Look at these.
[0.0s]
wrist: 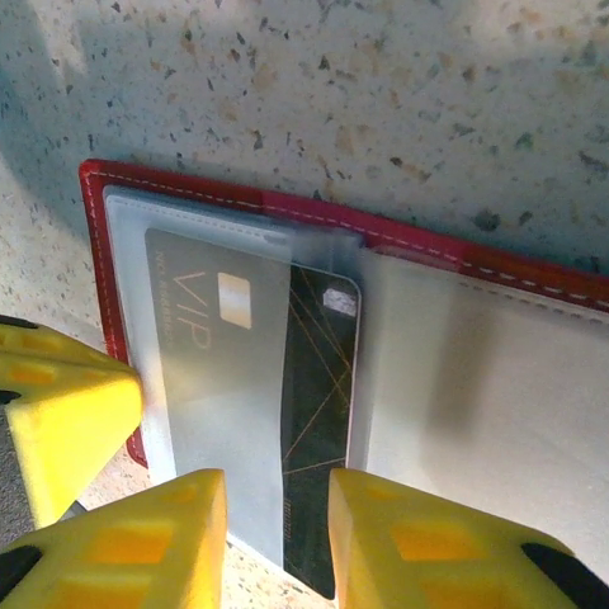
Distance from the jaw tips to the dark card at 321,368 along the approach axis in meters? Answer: About 0.012m.
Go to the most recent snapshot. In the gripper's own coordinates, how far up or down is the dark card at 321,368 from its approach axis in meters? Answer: 0.020m up.
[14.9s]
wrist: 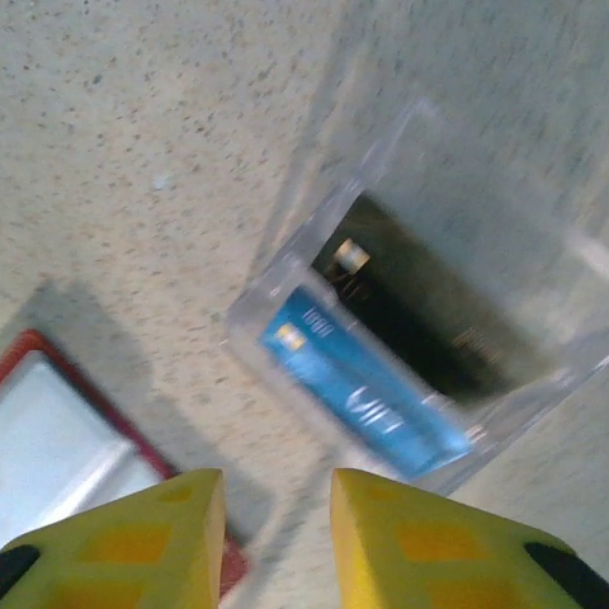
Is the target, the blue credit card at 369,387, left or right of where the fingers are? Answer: Right.
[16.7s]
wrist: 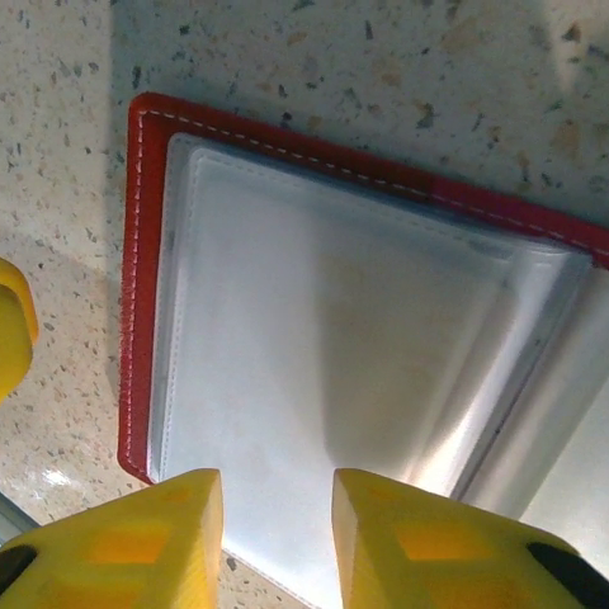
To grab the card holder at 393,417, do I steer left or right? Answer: Right.
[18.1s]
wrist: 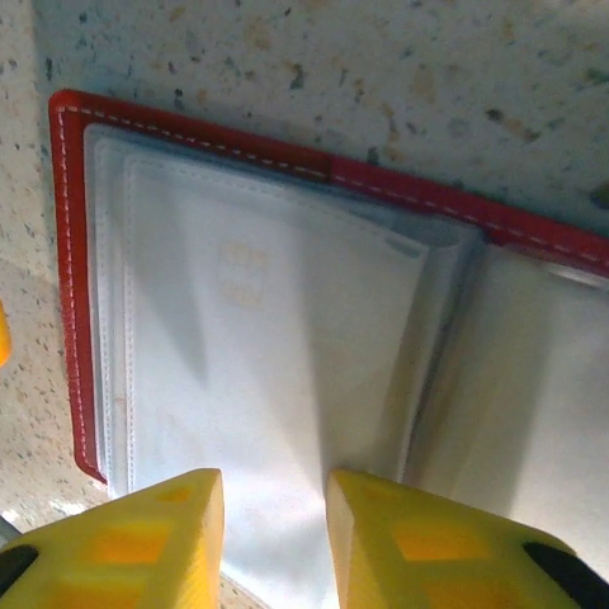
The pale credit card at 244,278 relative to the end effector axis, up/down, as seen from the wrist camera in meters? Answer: 0.039m up.
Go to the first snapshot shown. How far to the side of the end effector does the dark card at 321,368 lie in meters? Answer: 0.008m to the right.
